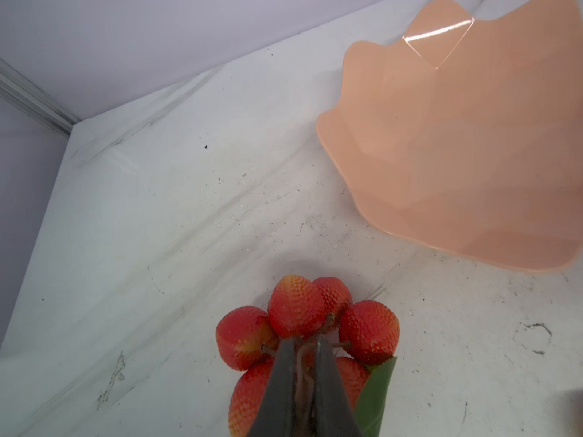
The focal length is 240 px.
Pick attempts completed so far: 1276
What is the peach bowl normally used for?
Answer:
It is normally used for holding or serving food such as fruit.
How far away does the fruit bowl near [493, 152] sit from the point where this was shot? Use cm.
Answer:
Approximately 21.9 centimeters
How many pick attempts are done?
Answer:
So far, 1276 pick attempts have been completed.
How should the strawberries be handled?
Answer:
Grip gently, without squeezing.
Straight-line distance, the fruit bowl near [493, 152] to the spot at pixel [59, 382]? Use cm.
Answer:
Approximately 49.2 centimeters
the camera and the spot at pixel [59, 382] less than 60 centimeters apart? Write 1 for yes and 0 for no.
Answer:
1
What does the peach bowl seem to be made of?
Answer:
Plastic
